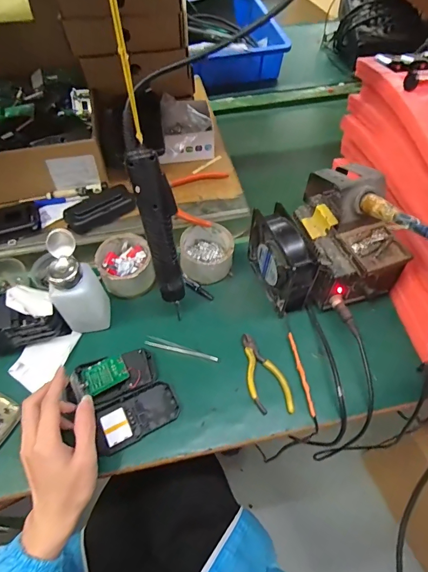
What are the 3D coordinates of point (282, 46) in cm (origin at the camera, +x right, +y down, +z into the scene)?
(15.4, -53.9, 83.3)

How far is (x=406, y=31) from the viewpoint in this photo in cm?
85.3

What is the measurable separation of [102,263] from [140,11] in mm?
411

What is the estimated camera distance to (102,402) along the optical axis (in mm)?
462

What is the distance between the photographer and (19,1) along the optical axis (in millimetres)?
324

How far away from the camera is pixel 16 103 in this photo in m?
0.67

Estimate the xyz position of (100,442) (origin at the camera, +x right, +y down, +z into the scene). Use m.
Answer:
(-0.137, 0.190, 0.435)

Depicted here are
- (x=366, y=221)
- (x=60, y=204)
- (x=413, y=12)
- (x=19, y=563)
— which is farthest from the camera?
(x=413, y=12)

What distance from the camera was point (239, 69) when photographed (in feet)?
2.75

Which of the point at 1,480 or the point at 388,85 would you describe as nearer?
the point at 1,480

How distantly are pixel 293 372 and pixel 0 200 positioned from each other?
0.52 metres

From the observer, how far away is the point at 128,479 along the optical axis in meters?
0.61

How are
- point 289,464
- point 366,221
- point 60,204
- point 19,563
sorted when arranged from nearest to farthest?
point 19,563, point 366,221, point 60,204, point 289,464

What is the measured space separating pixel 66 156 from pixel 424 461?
947 millimetres

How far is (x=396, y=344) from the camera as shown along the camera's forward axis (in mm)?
532

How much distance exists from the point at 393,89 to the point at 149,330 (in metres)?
0.48

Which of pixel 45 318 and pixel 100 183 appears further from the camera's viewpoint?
pixel 100 183

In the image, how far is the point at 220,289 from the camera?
22.45 inches

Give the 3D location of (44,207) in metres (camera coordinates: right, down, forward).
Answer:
(-0.268, -0.123, 0.571)

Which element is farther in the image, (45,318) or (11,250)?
(11,250)

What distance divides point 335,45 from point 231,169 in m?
0.61

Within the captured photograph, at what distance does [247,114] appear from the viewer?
828mm

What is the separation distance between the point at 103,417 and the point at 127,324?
0.14 meters
